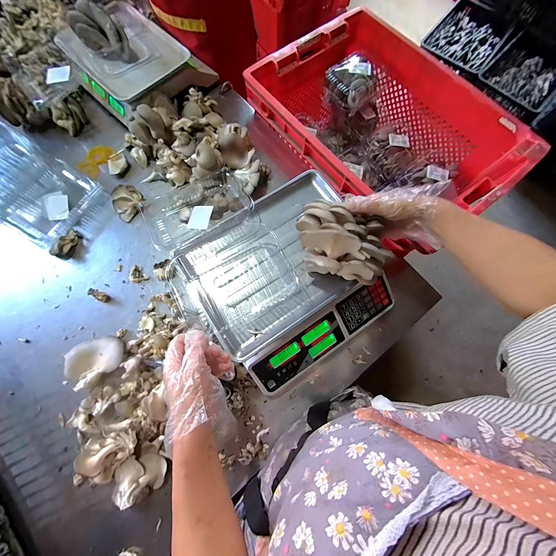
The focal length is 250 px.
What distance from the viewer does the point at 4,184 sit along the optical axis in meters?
0.565

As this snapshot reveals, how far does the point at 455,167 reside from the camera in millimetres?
751

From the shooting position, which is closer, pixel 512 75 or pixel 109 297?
pixel 109 297

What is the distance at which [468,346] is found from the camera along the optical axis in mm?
1304

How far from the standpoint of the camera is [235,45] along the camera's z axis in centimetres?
73.2

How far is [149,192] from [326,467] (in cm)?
65.2

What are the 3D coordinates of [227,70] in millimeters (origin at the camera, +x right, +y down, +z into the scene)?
(-156, -638, 769)

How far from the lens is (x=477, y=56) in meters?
1.512

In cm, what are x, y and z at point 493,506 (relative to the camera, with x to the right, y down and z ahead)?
(14.0, 14.8, 16.3)

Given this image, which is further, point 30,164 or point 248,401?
point 30,164

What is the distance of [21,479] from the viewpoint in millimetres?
473

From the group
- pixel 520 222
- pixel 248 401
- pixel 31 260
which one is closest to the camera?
pixel 248 401

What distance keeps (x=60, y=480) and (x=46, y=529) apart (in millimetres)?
77

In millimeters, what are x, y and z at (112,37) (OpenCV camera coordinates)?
(-369, -535, 558)

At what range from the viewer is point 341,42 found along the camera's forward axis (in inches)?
27.47

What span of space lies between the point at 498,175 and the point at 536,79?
163.4 cm

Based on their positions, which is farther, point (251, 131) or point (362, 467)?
point (251, 131)

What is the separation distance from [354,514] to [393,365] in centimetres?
128.2

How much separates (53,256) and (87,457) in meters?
0.426

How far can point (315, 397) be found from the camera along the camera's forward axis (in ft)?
1.689

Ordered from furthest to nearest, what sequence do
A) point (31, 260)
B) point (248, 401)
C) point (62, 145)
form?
point (62, 145) → point (31, 260) → point (248, 401)

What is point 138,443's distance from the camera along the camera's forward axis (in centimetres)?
45.7
